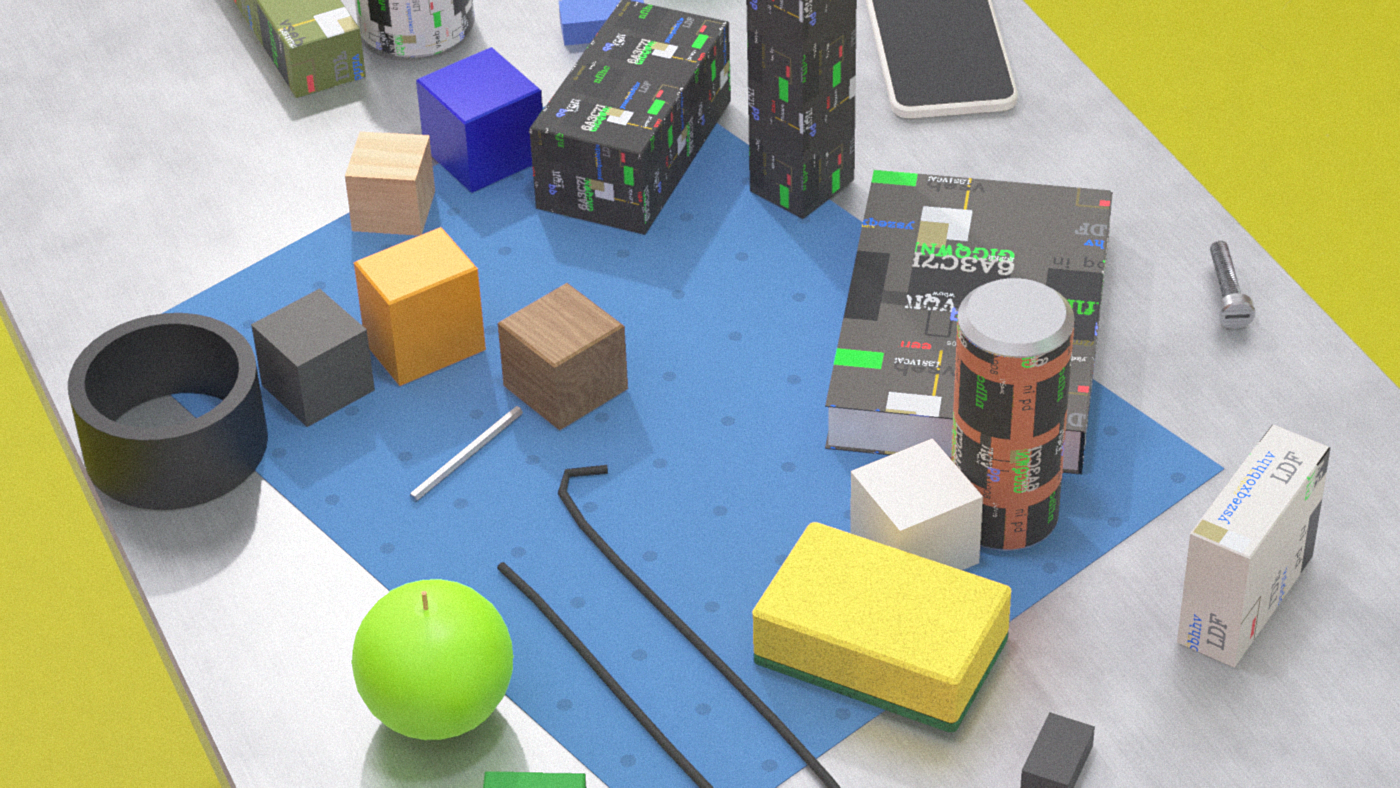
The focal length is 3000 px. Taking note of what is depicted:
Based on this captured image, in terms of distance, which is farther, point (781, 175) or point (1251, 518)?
point (781, 175)

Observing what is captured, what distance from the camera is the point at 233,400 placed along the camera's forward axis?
146.2 centimetres

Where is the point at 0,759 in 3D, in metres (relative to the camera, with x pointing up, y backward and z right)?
(-0.267, -2.189, -0.511)

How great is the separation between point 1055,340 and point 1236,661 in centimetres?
17.3

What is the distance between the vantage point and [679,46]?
64.93 inches

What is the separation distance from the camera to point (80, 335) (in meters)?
1.57

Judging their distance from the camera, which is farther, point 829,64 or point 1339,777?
point 829,64

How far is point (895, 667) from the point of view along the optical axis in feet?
4.41

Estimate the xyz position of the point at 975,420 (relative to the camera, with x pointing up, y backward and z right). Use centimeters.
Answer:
(-1.2, -138.6, 12.7)

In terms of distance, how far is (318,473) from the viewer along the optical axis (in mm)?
1492

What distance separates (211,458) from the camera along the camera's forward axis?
1.46 metres

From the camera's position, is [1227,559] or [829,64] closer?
[1227,559]

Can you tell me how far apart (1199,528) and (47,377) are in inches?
23.68

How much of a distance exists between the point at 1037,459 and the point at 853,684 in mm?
138

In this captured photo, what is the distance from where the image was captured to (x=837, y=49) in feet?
5.16

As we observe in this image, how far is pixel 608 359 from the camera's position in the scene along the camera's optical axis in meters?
1.51

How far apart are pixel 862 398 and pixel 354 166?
1.052ft
